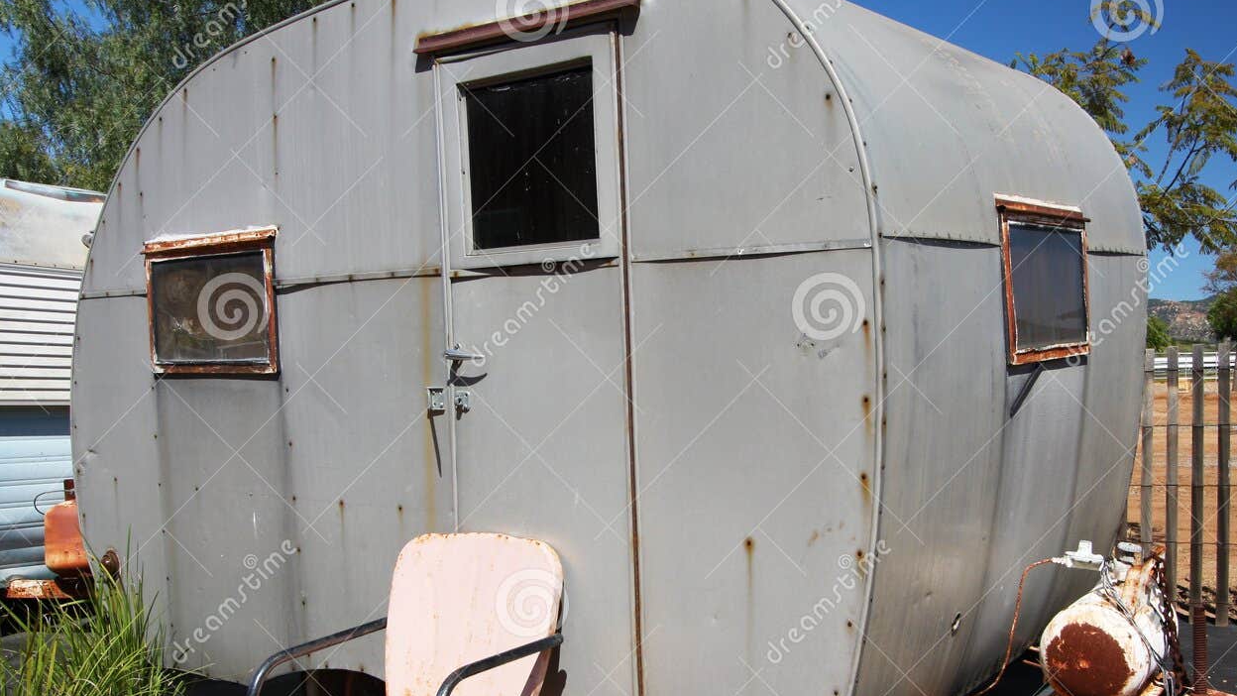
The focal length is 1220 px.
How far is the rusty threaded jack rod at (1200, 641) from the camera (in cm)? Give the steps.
Endpoints: (1200, 601), (1200, 694)
Actual size ~ 38.5 cm
Size in pixels = 694 - 601 = 93 px
Depth = focal length * actual size / size in pixels = 1220 * 38.5 / 93 = 505.1 cm
